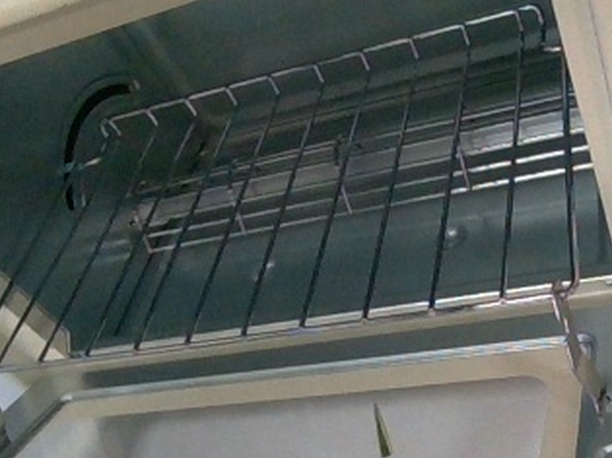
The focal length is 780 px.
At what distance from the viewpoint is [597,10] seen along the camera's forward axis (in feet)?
0.597

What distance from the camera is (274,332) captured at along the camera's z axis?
0.313m

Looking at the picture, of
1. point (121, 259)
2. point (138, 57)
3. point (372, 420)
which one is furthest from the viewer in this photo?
point (138, 57)

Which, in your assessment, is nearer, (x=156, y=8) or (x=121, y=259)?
(x=156, y=8)

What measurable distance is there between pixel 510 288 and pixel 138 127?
0.252 meters

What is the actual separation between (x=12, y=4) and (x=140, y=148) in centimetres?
23.6

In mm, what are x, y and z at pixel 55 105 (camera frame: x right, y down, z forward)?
(-120, -59, 409)

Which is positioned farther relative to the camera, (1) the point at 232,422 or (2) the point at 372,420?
(1) the point at 232,422

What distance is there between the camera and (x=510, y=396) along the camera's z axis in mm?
299

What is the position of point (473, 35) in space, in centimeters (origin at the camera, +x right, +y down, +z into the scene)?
(8.6, -9.8, 40.2)

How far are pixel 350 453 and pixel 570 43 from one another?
19.1 centimetres

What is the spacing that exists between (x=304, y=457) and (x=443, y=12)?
0.231 meters

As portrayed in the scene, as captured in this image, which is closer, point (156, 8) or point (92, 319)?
point (156, 8)

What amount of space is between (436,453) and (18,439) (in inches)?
7.15

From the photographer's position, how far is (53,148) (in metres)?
0.404

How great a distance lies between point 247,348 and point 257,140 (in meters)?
0.161

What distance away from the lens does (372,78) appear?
0.437 meters

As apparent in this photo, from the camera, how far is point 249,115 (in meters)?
0.471

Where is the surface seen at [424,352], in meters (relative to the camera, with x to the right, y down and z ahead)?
(0.045, 0.047, 0.289)

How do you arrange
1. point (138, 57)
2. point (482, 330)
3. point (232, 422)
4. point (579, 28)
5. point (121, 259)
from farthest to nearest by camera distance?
point (138, 57) → point (121, 259) → point (232, 422) → point (482, 330) → point (579, 28)

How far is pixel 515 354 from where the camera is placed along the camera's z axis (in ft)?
0.892

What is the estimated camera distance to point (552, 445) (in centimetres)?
23.7

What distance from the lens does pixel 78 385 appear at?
1.194ft
